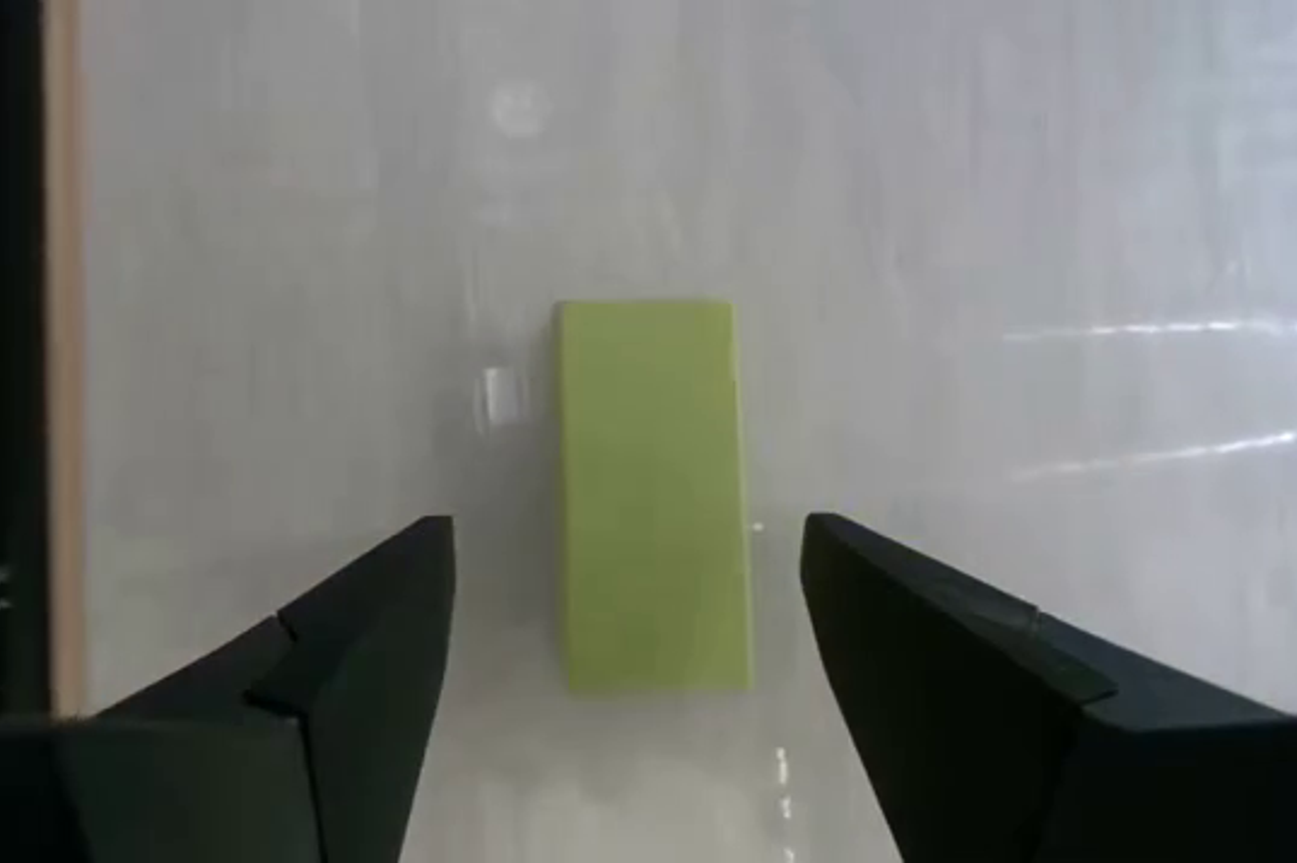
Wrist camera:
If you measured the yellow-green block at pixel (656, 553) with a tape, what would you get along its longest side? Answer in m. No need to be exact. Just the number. 0.06
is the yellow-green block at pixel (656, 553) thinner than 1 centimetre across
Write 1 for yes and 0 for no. 0
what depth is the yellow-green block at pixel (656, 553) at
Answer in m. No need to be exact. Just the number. 0.13
